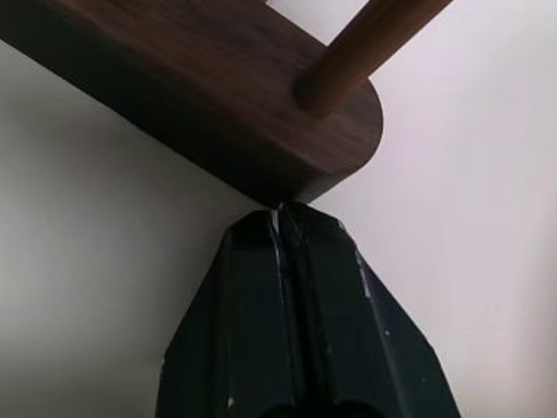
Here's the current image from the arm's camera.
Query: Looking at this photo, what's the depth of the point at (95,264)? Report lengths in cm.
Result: 8.9 cm
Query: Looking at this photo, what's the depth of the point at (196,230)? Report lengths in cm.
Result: 9.8 cm
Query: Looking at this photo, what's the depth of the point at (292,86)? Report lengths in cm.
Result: 8.9 cm
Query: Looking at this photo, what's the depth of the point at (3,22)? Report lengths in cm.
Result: 8.5 cm
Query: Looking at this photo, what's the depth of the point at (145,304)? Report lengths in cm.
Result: 9.1 cm
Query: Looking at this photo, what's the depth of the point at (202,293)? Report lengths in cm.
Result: 7.4 cm
